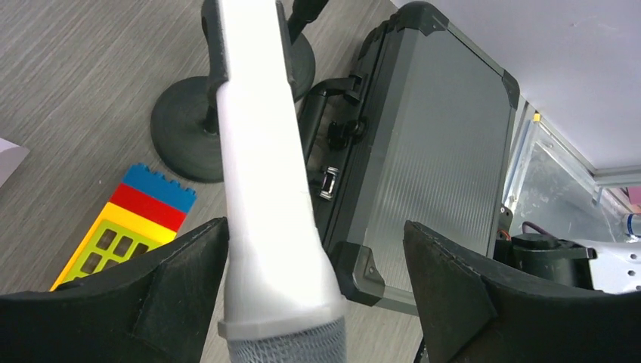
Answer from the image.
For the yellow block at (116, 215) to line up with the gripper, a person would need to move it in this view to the right.
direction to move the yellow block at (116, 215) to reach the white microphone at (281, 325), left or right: right
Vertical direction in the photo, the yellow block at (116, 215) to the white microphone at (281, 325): down.
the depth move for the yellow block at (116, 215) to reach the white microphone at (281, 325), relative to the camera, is closer
